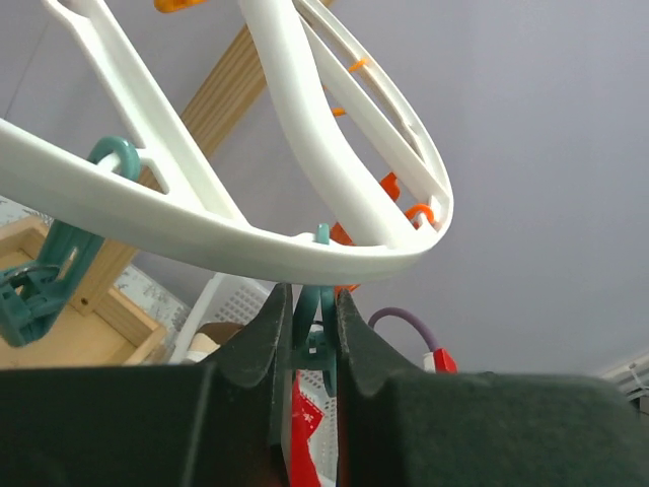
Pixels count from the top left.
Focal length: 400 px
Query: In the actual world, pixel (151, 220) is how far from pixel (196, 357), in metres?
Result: Approximately 0.484 m.
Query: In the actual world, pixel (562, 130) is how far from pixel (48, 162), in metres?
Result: Approximately 0.593 m.
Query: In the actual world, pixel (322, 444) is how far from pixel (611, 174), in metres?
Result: Approximately 0.600 m.
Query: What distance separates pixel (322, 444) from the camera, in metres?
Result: Approximately 0.670 m.
